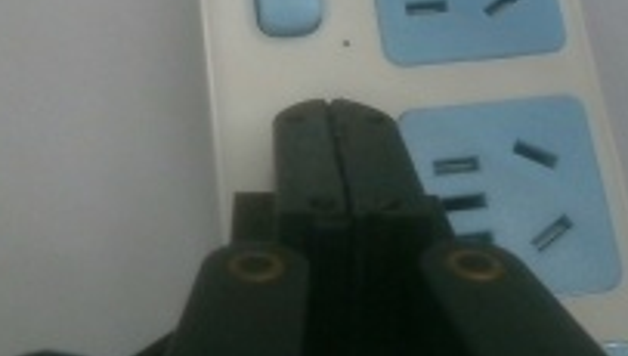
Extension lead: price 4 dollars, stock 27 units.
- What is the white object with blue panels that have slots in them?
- It is a power strip.
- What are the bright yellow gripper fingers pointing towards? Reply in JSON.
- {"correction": "The gripper fingers are dark, not bright yellow.", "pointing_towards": "a white power strip with blue panels"}
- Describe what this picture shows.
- A dark two-fingered gripper is held over a white power strip with blue socket panels, lying on a plain grey surface.
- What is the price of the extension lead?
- The extension lead's price is 4 dollars.
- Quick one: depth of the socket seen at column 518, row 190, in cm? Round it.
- 12 cm
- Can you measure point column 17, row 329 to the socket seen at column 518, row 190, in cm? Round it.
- 10 cm
